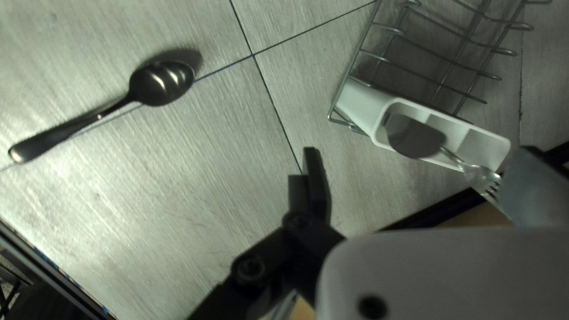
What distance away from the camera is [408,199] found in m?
0.46

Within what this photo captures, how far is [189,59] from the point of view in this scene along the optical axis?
12.02 inches

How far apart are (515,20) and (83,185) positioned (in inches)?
20.18

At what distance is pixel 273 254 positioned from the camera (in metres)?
0.10

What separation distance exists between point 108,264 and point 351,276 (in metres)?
0.40

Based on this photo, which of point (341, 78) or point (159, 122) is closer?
point (159, 122)

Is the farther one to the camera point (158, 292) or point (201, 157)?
point (158, 292)

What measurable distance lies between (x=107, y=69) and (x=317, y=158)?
24.7 centimetres

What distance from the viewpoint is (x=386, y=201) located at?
0.45 metres

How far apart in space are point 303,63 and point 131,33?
0.16m

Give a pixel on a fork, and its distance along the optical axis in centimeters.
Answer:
[491, 182], 29.6 centimeters

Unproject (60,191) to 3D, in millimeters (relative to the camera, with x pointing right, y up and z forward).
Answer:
(-230, -34, 334)

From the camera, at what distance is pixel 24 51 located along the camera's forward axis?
0.27 metres

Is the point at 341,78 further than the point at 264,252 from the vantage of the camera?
Yes

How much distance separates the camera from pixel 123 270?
1.307 feet

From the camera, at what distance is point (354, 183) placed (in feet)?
1.39

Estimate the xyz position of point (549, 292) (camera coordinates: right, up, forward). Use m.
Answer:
(0.058, -0.029, 0.069)

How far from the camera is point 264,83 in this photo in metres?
0.33
